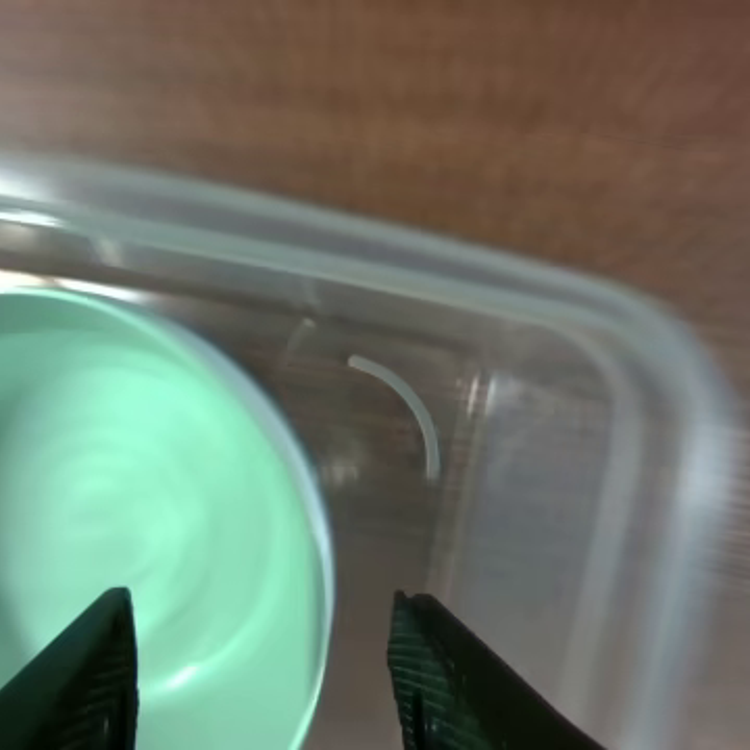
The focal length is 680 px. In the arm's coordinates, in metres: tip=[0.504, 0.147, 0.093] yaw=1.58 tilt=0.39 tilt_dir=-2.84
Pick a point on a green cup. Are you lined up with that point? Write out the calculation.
Green cup: at (30, 455)
Where the gripper would land: (322, 475)
Error right in the picture ≈ -0.081 m
Error up in the picture ≈ 0.006 m
Picture right, in the arm's axes = (cos(yaw), sin(yaw)) = (cos(1.58), sin(1.58)) = (-0.009, 1.000)
Picture up, in the arm's axes = (-sin(yaw), cos(yaw)) = (-1.000, -0.009)
Move = error right × picture right + error up × picture up = -0.081 × (-0.009, 1.000) + 0.006 × (-1.000, -0.009) = (-0.005, -0.081) m
New position = tip + move = (0.504, 0.147) + (-0.005, -0.081) = (0.499, 0.066) m
Distance to move = √((-0.005)² + (-0.081)²) = 0.081 m
Lined up (within 0.02 m)? 0.081 ≥ 0.02, so no
